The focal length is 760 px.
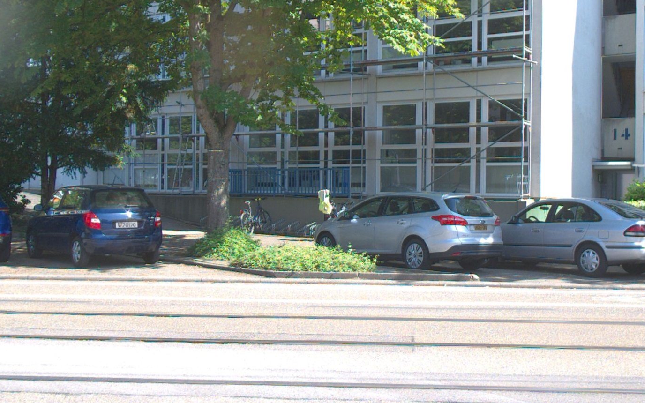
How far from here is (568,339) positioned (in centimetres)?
733

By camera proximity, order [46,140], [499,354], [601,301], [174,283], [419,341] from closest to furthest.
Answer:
[499,354] → [419,341] → [601,301] → [174,283] → [46,140]

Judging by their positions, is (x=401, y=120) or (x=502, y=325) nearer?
(x=502, y=325)

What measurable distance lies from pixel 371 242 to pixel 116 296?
5.77 metres

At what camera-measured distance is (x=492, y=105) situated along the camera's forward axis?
25.4 metres

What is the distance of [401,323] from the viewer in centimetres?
835

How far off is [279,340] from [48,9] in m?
10.9

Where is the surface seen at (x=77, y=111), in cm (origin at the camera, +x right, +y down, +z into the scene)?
(-591, -207, 1868)

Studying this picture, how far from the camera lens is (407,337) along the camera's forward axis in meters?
7.46

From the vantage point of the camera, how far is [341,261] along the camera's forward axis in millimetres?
13245

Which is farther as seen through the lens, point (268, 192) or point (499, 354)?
point (268, 192)

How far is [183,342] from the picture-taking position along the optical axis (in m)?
7.38

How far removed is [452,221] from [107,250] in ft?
20.9

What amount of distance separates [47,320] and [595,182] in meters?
23.1

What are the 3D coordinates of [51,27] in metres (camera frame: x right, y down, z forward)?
(-5.47, -3.36, 15.68)

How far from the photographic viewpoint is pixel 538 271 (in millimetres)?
14552

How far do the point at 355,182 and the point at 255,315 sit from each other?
16752 mm

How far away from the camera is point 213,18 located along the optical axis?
16.2 meters

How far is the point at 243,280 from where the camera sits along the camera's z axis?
12881 mm

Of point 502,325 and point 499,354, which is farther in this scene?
point 502,325

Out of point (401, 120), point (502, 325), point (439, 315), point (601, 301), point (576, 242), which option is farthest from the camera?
point (401, 120)

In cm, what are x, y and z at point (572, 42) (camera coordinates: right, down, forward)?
(826, -502, 2453)

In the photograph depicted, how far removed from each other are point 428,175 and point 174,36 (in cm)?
899
